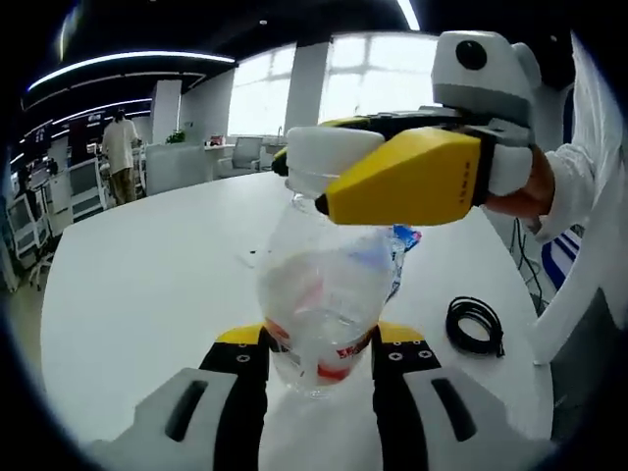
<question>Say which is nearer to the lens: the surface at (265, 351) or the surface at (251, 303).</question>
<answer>surface at (265, 351)</answer>
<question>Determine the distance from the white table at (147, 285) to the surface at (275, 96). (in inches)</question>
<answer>144.6</answer>
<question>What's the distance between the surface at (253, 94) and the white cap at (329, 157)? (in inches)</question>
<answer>167.5</answer>
